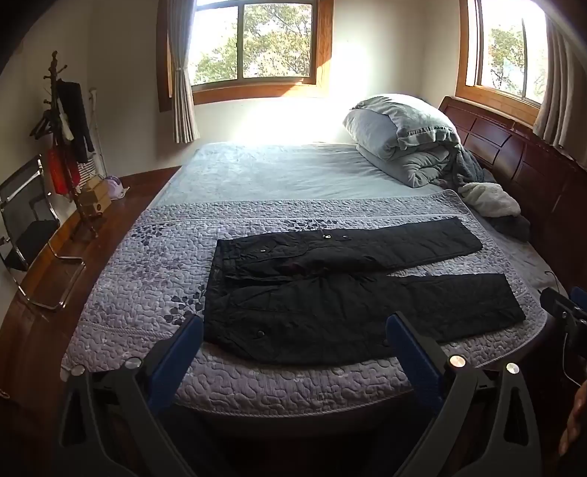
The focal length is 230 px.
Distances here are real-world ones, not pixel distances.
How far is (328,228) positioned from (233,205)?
39.8 cm

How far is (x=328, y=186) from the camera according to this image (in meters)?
1.071

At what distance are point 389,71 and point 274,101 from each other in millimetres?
1241

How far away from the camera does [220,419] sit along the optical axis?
32.8 cm

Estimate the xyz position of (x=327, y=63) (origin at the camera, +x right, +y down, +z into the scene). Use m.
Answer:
(0.318, -1.659, 1.675)

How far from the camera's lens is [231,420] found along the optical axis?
0.328 metres

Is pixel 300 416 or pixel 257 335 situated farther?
pixel 257 335

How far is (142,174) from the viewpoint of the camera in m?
2.135

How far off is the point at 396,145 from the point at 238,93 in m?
1.573

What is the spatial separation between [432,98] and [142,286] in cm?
262.5

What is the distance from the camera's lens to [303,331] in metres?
0.444

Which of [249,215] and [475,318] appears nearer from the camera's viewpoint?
[475,318]

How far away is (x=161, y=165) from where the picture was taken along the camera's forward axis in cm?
211.6

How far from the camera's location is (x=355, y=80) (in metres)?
1.794

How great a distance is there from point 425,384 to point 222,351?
16.99 inches

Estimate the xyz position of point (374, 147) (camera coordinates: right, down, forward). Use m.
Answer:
(0.460, -0.524, 1.173)

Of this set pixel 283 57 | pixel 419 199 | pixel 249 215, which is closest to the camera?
pixel 249 215

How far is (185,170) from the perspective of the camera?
47.90 inches

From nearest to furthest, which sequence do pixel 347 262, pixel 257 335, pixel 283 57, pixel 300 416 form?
pixel 300 416, pixel 257 335, pixel 347 262, pixel 283 57

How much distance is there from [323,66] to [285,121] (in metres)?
0.690

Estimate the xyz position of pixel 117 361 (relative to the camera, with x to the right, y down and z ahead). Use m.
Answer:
(-0.401, 0.272, 0.342)

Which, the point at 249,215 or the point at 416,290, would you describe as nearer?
the point at 416,290

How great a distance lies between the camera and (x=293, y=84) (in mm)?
1806
